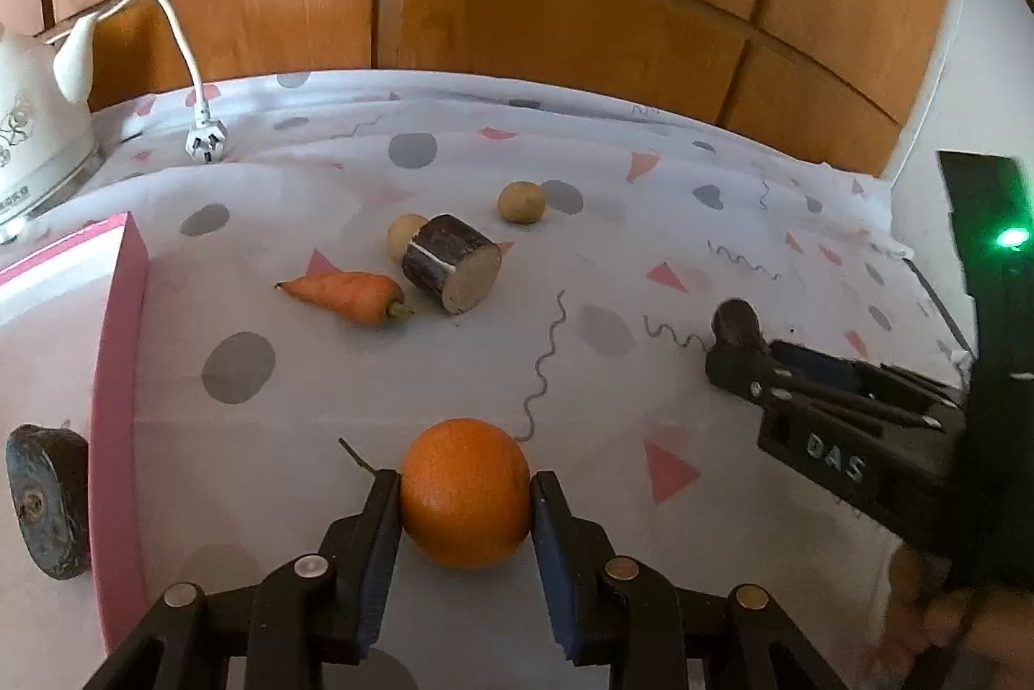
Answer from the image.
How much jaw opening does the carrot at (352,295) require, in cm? 1.9 cm
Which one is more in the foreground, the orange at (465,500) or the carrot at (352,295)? The orange
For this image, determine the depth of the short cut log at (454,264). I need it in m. 0.164 m
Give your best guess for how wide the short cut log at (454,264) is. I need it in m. 0.040 m
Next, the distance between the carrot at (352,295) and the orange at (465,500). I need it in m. 0.096 m
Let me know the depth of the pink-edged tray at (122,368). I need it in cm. 12.5 cm
